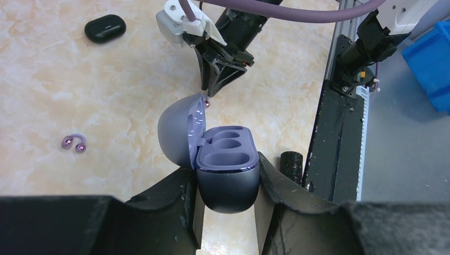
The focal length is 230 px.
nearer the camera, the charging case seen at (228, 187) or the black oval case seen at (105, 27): The charging case
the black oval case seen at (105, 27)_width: 4.1 centimeters
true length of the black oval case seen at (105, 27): 6.6 centimeters
